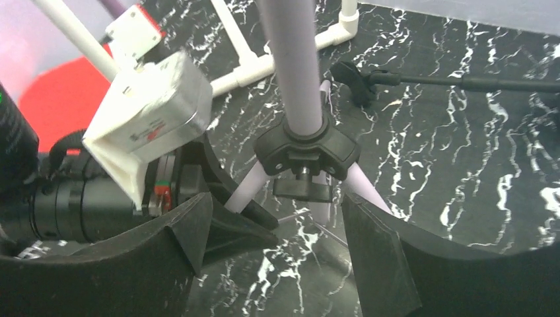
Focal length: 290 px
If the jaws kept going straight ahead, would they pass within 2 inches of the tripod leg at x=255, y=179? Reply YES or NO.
YES

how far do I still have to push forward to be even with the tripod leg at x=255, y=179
1.2 inches

